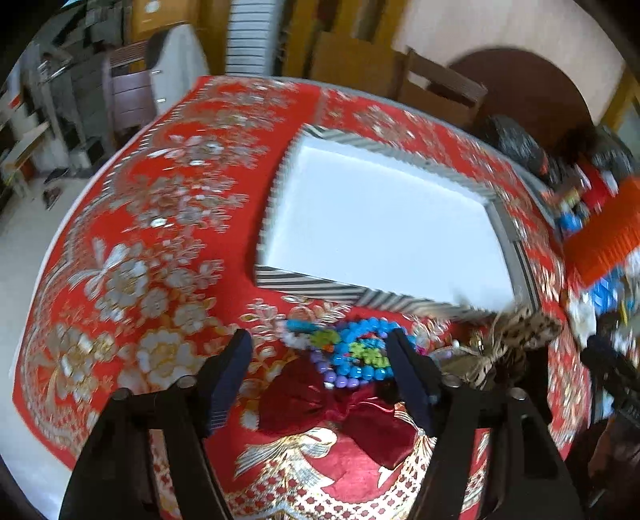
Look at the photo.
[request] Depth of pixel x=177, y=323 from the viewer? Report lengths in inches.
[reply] 6.7 inches
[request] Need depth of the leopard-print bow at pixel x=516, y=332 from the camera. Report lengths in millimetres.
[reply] 159 millimetres
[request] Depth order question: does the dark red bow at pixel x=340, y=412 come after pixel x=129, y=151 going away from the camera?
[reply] No
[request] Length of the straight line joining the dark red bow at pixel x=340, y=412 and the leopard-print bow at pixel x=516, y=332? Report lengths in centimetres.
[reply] 16.3 centimetres
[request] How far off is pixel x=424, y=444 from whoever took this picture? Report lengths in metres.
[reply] 0.154 metres
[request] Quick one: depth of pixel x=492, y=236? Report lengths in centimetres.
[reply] 30.8 centimetres
